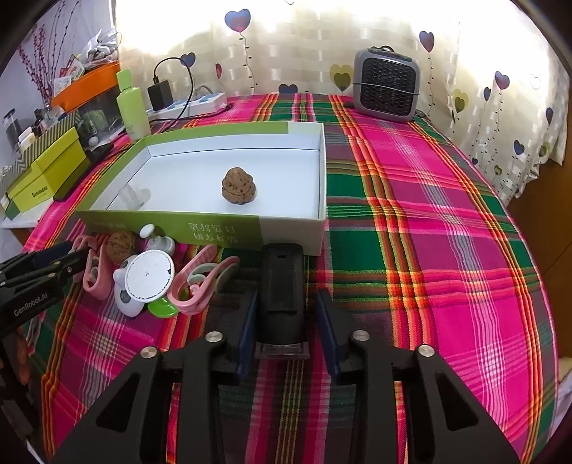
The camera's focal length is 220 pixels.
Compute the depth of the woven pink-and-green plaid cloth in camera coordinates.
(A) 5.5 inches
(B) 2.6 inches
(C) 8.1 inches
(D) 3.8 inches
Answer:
A
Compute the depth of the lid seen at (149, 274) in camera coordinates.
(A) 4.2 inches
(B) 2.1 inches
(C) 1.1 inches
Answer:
A
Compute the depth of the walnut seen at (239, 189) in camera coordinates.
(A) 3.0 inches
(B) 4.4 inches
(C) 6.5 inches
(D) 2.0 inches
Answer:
C
